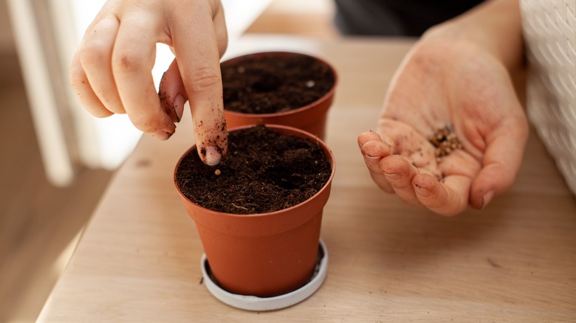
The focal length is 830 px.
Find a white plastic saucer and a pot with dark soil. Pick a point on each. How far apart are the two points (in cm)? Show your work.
White plastic saucer: at (274, 299), depth ≈ 58.9 cm
Pot with dark soil: at (260, 207), depth ≈ 56.3 cm
Difference across the image ≈ 6.8 cm
Depth difference = 58.9 - 56.3 = 2.6 cm
Total distance = sqrt(difference across the image^2 + depth difference^2) = sqrt(6.8^2 + 2.6^2) = 7.3 cm
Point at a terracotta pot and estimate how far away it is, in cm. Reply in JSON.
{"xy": [263, 240], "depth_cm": 56.4}
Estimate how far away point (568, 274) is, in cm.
61.1
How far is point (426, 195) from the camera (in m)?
0.589
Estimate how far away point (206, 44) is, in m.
0.551
